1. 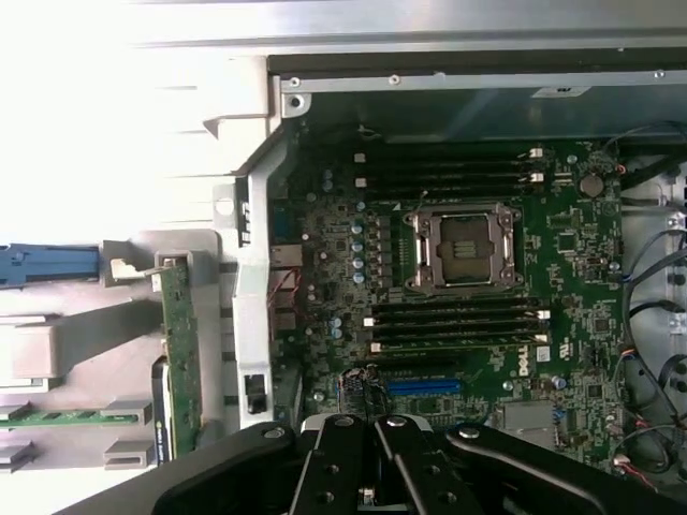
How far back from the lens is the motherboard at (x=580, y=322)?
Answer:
I'd estimate 36.8 centimeters.
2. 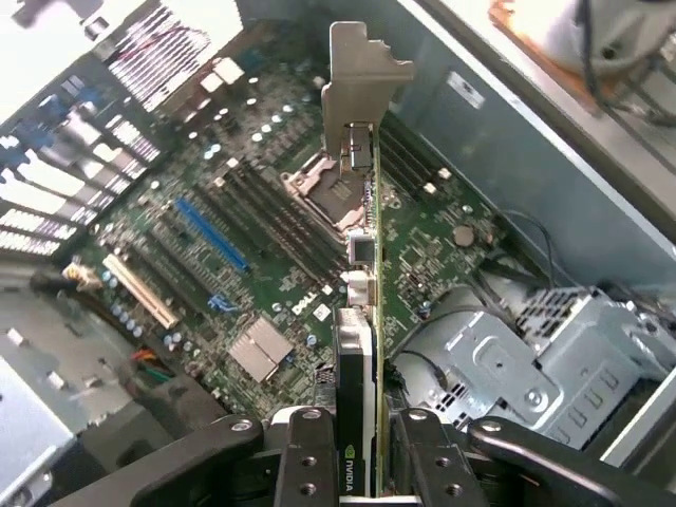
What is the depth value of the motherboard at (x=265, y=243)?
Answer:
Somewhere near 39.1 centimeters.
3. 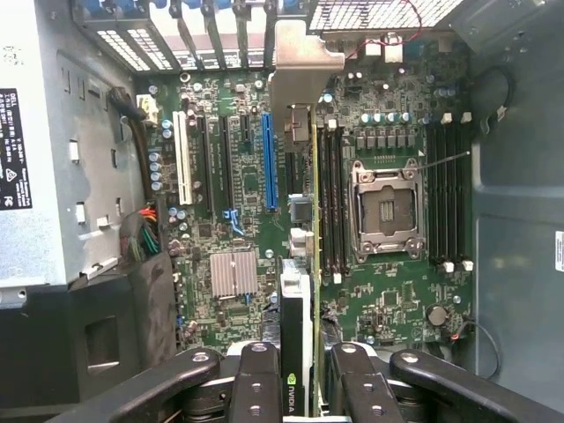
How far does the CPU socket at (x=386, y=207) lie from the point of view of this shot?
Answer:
34.9 centimeters from the camera.
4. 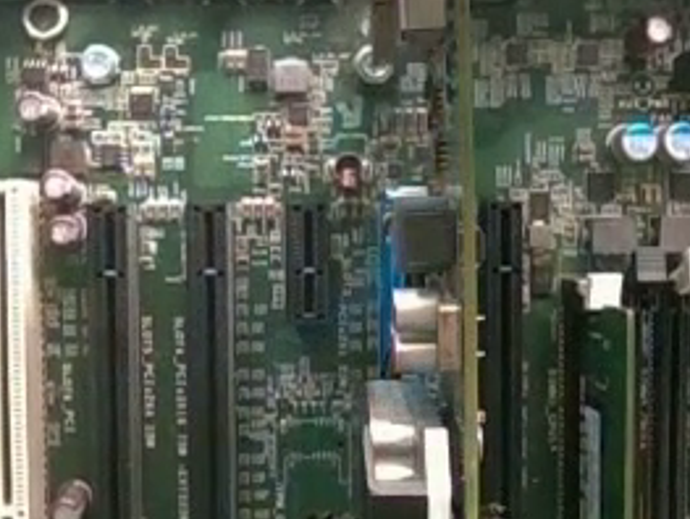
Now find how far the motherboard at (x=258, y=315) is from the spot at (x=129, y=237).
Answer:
My estimate is 3.2 centimeters.
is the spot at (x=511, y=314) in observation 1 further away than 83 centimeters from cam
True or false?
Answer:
false
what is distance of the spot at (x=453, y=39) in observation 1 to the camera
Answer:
Close to 37.6 centimeters.
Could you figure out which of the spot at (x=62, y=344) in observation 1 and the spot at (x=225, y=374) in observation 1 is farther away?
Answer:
The spot at (x=225, y=374) in observation 1 is the more distant one.
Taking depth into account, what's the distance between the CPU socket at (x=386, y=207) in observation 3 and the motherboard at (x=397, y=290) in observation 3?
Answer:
That's roughly 8.8 centimeters.
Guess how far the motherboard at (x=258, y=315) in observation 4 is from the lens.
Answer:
The motherboard at (x=258, y=315) in observation 4 sits about 22.3 centimeters away.
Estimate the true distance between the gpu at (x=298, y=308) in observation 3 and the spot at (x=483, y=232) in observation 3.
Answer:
Roughly 29.5 centimeters in a straight line.
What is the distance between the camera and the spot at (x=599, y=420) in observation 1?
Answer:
Roughly 37.1 centimeters.
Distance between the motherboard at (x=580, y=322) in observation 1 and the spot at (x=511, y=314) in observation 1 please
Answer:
roughly 6.4 centimeters
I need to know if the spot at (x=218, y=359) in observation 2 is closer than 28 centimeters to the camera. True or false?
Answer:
false
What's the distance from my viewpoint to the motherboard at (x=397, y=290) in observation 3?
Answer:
About 36.0 centimeters from the camera.
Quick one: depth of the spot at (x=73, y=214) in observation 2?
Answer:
35.8 centimeters, roughly.
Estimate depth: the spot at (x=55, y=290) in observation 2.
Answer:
34.0 centimeters, roughly.
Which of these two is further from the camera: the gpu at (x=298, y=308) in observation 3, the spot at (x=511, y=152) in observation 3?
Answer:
The spot at (x=511, y=152) in observation 3 is more distant.
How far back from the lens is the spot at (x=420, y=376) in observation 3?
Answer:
Somewhere near 9.2 centimeters.
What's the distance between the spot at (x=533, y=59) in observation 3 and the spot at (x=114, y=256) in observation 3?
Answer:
Approximately 35.6 centimeters.
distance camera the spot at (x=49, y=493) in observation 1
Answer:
Somewhere near 37.4 centimeters.
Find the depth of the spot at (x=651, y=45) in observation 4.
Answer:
That's 21.9 centimeters.
